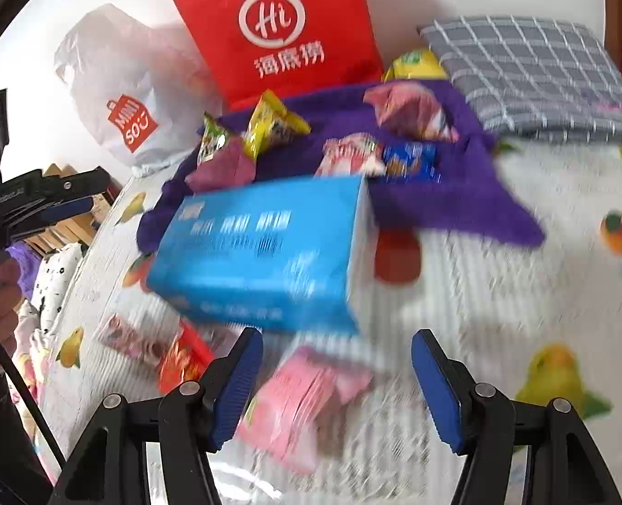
* **camera-to-grey checked cushion at (538, 73) distance (millimetres):** 218
* **the point at (282, 33) depth (millimetres):** 271
* **spatial distance the blue box at (263, 252) to the purple cloth at (460, 197) (millimetres):** 130
* **depth to the purple cloth at (460, 197) (millimetres):** 166
* **more distant: the red paper bag at (277, 23) or the pink packet at (305, 403):** red paper bag
* **the green packet at (211, 140)/the blue box at (263, 252) closer to camera:** blue box
* **measured depth of the point at (473, 249) (millimetres):** 176
* **depth gap the point at (527, 181) vs the fruit-print sheet at (538, 293) (millimetres):** 51
